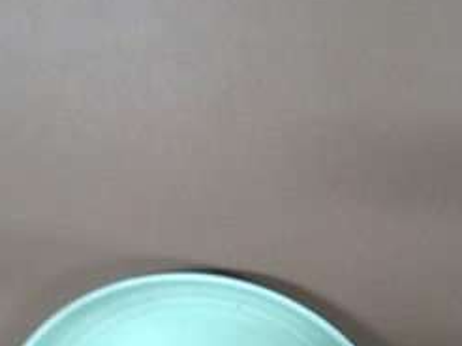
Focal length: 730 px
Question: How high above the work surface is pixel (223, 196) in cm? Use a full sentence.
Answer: Measured up from the work surface, pixel (223, 196) is at 0.0 centimetres.

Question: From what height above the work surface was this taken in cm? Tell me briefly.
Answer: The lens's height over the work surface is 32.4 centimetres.

